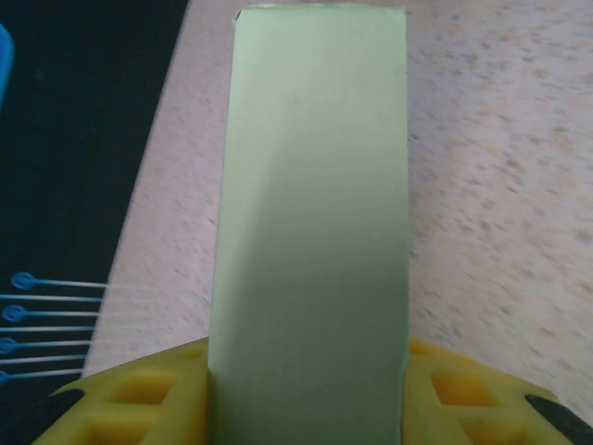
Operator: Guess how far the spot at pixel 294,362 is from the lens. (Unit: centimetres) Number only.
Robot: 6.9
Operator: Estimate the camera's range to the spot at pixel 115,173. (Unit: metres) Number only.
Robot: 0.415
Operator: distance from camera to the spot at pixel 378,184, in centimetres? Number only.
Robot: 7.4
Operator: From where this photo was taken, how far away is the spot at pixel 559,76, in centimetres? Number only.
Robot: 14.9
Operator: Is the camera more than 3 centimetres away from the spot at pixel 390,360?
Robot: Yes
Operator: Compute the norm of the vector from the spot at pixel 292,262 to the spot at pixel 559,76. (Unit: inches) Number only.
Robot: 6.0
